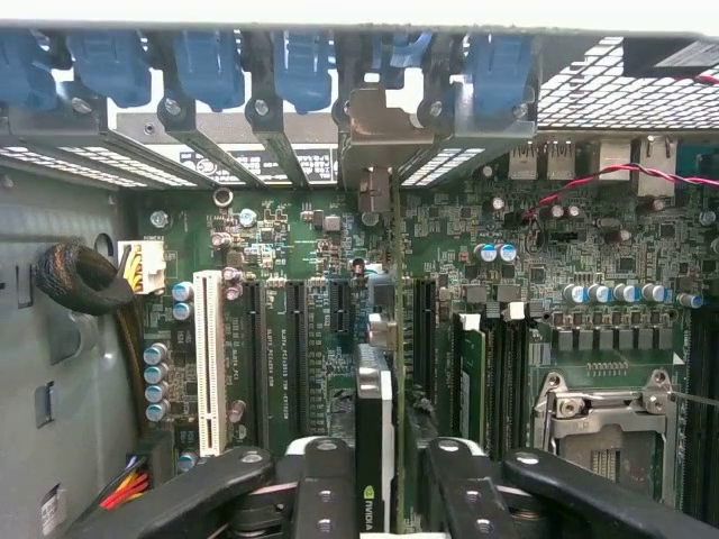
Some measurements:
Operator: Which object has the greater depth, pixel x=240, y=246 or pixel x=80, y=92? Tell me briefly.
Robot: Pixel x=240, y=246, it's more distant.
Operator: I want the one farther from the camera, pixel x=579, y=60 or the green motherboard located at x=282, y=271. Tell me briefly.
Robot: The green motherboard located at x=282, y=271 is the farther one.
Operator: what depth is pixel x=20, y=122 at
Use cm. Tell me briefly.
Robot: 10 centimeters, roughly.
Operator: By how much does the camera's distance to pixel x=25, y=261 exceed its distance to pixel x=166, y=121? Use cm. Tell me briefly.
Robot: Looks like 4 centimeters.
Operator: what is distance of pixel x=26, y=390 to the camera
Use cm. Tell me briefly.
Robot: Its depth is about 15 centimeters.
